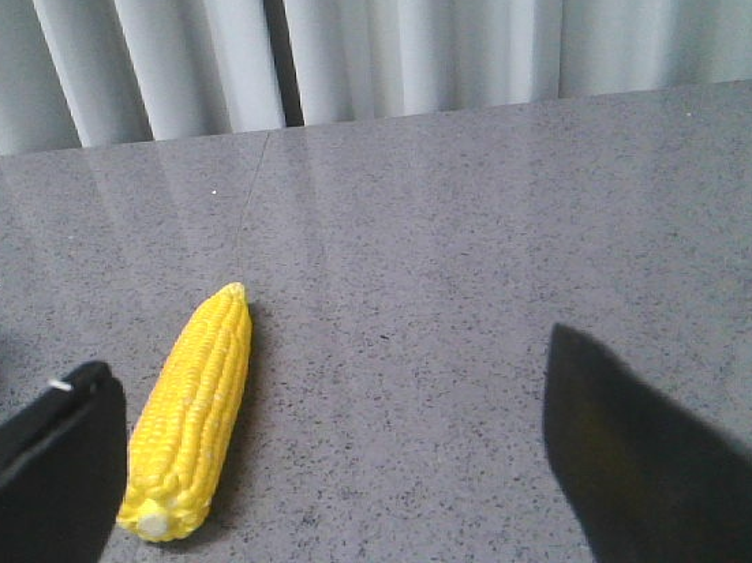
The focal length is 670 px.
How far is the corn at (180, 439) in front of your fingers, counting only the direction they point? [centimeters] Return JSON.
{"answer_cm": 16.8}
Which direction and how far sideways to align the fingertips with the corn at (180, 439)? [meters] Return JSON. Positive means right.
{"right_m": -0.074}
